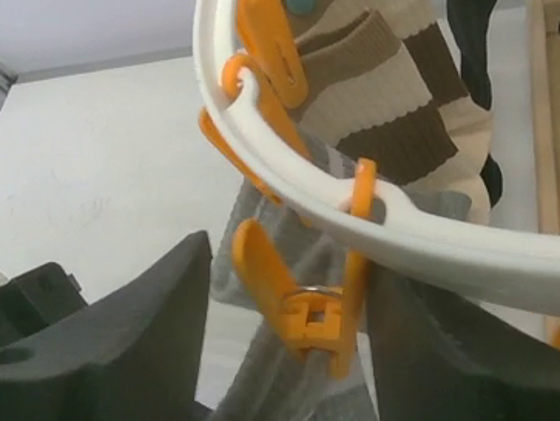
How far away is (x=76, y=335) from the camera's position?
0.295ft

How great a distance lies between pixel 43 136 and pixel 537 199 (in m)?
0.680

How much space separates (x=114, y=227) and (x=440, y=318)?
708 mm

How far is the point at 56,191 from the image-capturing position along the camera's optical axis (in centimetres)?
84.0

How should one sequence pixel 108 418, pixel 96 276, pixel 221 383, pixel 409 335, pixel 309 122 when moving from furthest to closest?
pixel 96 276, pixel 221 383, pixel 309 122, pixel 409 335, pixel 108 418

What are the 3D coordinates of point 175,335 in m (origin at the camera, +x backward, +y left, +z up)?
(-0.115, 0.019, -0.022)

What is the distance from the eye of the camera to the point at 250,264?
0.152 m

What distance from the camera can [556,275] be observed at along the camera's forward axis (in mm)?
104

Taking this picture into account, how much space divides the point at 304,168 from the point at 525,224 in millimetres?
491

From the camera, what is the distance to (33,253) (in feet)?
2.630

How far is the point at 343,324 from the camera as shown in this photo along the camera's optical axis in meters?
0.145

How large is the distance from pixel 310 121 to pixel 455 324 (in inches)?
6.31

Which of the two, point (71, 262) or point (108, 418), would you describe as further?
point (71, 262)

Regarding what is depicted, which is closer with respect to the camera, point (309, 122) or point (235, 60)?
point (235, 60)

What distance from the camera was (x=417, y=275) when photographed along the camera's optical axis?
0.121m

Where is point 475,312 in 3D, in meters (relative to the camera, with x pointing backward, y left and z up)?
(-0.099, -0.031, -0.016)

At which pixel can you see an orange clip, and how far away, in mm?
[310, 298], 148 mm

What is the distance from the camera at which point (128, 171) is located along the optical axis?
0.806 m
